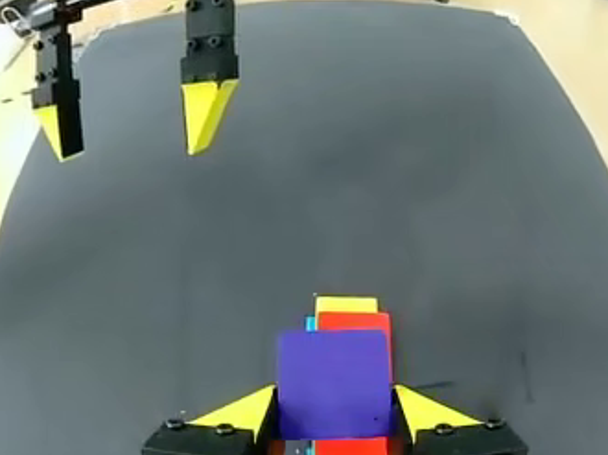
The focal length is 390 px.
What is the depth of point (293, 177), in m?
0.33
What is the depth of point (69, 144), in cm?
18.1
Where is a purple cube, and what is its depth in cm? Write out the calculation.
Position in the image: (330, 373)
Edge pixels: (277, 385), (391, 385)
Span in pixels = 391 − 277 = 114 px
Actual span ≈ 3.1 cm
Depth = focal length × actual span ÷ span in pixels = 390 × 3.1 ÷ 114 = 10.6 cm
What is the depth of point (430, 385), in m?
0.26
